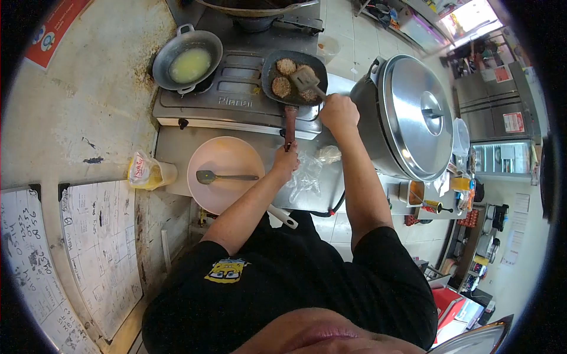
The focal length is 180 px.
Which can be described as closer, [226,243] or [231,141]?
[226,243]

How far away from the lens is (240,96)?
25.01 inches

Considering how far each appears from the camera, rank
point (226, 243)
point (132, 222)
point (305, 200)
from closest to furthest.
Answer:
point (226, 243) < point (132, 222) < point (305, 200)

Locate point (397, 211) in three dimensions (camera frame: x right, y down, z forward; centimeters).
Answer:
(71.4, 19.6, 89.0)

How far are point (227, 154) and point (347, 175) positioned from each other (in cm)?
50.9

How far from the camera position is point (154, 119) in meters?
0.625

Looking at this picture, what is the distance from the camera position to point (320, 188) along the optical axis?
80.2cm

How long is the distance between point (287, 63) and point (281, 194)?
555 mm

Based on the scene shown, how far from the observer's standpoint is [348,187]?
39.8 cm

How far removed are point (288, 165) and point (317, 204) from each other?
0.345 meters

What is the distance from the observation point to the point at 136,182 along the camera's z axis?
1.596 feet

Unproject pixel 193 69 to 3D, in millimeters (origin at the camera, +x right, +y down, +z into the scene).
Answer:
(-321, -423, 558)

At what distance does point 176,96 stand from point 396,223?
2223 millimetres

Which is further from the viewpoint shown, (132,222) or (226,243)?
(132,222)

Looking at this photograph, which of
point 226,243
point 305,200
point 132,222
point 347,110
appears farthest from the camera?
point 305,200

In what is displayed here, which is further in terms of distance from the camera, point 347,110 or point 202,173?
point 202,173

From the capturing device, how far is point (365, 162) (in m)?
0.365

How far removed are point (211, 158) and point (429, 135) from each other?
831 millimetres

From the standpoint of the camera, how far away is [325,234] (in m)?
1.628

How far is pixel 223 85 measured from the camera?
62.3 centimetres

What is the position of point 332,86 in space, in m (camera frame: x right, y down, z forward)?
(0.293, -0.485, 0.842)

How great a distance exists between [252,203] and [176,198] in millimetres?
827

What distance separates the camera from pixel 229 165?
0.735 metres
